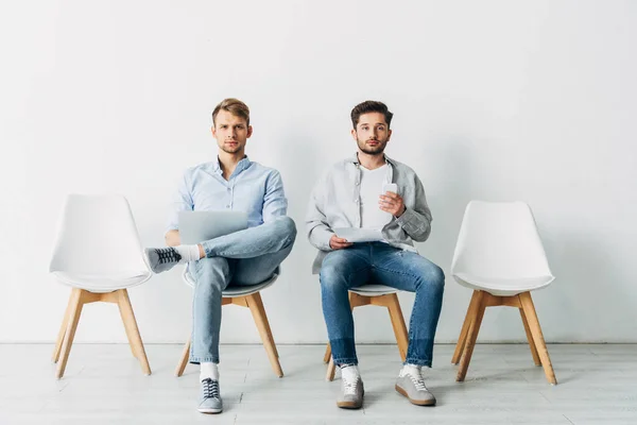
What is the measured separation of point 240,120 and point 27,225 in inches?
52.6

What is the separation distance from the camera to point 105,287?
2.65 m

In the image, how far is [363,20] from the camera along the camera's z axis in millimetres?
3275

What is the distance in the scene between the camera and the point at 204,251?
8.01 ft

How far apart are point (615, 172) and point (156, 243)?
2.47 meters

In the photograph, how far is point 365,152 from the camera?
9.23 ft

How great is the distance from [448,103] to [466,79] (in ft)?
0.52

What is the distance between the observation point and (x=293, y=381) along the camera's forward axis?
2631mm

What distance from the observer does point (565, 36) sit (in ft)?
10.8

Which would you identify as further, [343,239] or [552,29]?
[552,29]

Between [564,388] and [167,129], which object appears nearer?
[564,388]

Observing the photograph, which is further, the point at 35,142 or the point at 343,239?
the point at 35,142

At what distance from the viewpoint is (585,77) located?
3.32m

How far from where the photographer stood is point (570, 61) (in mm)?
3314

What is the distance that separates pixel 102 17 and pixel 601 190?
2786 mm

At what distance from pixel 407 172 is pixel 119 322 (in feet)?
5.57

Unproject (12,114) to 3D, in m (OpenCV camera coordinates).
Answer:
(-1.59, -0.51, 3.25)

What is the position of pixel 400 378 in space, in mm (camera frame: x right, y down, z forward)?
(317, 641, 2414)

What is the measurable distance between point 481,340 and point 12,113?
8.99 ft

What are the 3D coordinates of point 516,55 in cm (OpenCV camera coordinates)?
(104, -83, 330)

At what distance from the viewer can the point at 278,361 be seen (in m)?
2.74
